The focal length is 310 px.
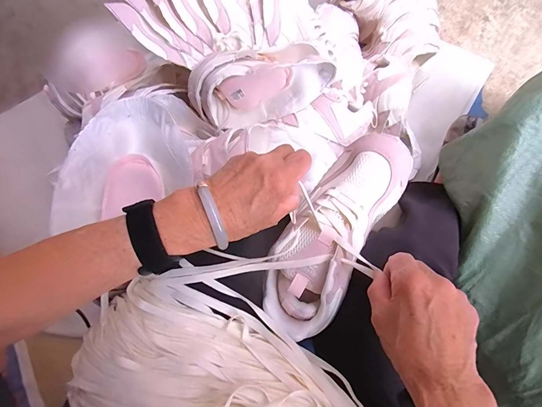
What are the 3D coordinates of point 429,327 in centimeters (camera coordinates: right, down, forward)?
(11.9, 9.3, 23.4)

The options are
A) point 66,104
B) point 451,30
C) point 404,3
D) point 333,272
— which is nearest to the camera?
point 333,272

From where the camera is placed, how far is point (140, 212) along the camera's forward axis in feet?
0.844

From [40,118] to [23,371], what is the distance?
0.632 m

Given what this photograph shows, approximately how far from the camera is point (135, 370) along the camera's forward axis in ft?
1.043

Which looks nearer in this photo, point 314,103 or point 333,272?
point 333,272

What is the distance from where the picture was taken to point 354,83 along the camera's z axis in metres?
0.697

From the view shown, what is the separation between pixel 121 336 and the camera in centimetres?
33.2

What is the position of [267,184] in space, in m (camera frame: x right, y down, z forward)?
(-0.003, -0.016, 0.263)

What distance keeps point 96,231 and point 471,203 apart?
53.5cm

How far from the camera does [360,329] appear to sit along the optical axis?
345mm

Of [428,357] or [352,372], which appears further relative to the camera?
[352,372]

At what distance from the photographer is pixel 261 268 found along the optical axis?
1.151ft

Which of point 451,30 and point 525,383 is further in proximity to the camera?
point 451,30

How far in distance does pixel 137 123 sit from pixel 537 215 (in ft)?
1.937

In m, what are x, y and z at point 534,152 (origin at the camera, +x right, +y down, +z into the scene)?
(0.395, -0.077, 0.467)

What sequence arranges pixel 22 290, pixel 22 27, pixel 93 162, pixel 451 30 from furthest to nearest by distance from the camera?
1. pixel 22 27
2. pixel 451 30
3. pixel 93 162
4. pixel 22 290

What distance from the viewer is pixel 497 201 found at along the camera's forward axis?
47.5 centimetres

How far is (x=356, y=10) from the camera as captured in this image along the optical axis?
707mm

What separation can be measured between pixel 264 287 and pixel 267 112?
370mm

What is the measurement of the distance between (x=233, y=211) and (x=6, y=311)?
0.174m

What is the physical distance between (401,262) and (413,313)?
4.8cm

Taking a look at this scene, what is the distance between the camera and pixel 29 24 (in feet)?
3.340
